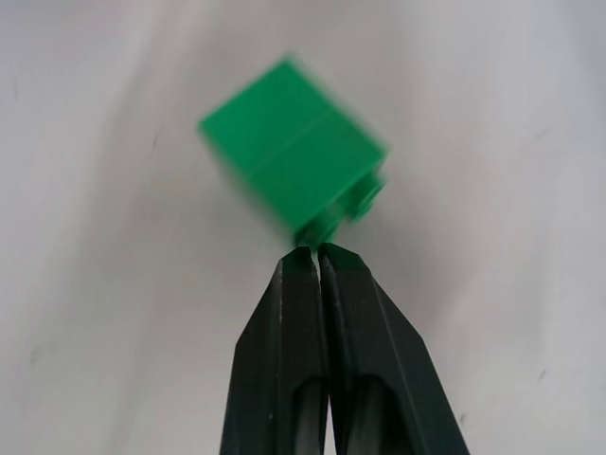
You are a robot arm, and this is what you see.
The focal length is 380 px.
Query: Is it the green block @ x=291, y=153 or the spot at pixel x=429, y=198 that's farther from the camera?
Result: the spot at pixel x=429, y=198
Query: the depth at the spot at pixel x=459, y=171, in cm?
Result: 12.2 cm
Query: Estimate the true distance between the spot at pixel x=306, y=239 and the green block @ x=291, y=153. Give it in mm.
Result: 22 mm
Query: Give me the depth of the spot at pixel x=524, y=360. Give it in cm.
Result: 10.7 cm
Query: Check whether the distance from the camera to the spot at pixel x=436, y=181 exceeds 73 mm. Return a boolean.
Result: true
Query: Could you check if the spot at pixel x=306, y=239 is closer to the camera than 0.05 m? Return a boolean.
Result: false
